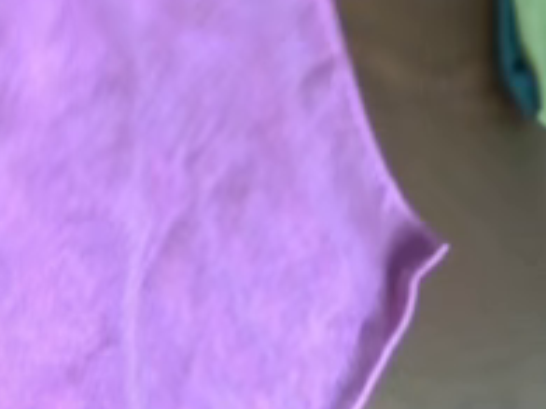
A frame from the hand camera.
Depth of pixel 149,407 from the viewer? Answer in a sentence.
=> The z-distance from the camera to pixel 149,407 is 36.3 centimeters.
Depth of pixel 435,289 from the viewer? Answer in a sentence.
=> The z-distance from the camera to pixel 435,289 is 56.0 centimeters.
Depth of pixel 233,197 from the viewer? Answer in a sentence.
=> The z-distance from the camera to pixel 233,197 is 40.6 centimeters.
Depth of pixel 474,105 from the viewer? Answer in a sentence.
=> The z-distance from the camera to pixel 474,105 is 60.3 centimeters.
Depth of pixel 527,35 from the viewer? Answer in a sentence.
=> The z-distance from the camera to pixel 527,35 is 64.8 centimeters.
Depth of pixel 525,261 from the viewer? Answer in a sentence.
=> The z-distance from the camera to pixel 525,261 is 66.9 centimeters.
